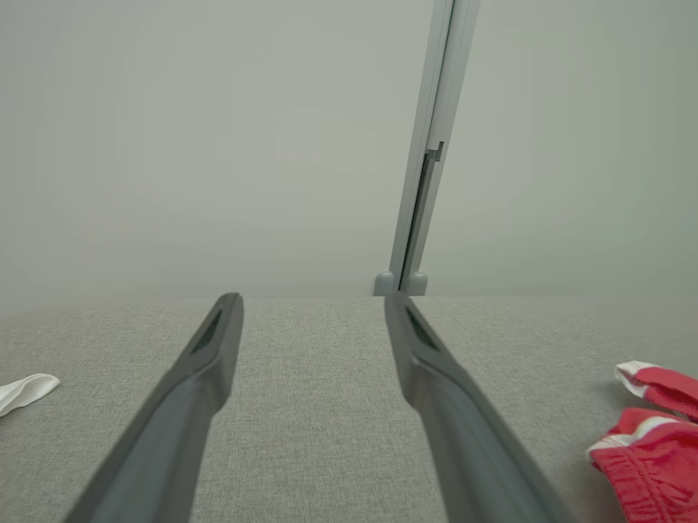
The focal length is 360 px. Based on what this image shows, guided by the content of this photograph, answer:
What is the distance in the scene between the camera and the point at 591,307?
45.9cm

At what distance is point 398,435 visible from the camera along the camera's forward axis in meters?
0.240

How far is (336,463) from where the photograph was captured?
0.218m

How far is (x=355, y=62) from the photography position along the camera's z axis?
0.585m

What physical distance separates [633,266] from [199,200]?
3.176 ft

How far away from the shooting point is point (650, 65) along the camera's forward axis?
65.6cm

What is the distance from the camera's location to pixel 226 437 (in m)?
0.226

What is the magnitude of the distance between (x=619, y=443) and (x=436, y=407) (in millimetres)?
198

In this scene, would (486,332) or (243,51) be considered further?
(243,51)

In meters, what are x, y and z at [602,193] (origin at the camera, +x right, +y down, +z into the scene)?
(0.515, -0.138, 0.761)

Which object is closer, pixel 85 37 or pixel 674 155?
pixel 85 37

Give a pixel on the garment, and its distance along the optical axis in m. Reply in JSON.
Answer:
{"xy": [678, 450], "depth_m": 0.194}

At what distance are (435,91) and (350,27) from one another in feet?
0.570

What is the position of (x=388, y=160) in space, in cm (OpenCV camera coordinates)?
(7.0, -18.3, 66.6)

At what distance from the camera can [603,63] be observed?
2.110ft

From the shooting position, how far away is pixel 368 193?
68.8 centimetres

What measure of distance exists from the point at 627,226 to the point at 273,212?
2.496 ft

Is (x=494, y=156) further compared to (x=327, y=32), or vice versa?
(x=494, y=156)
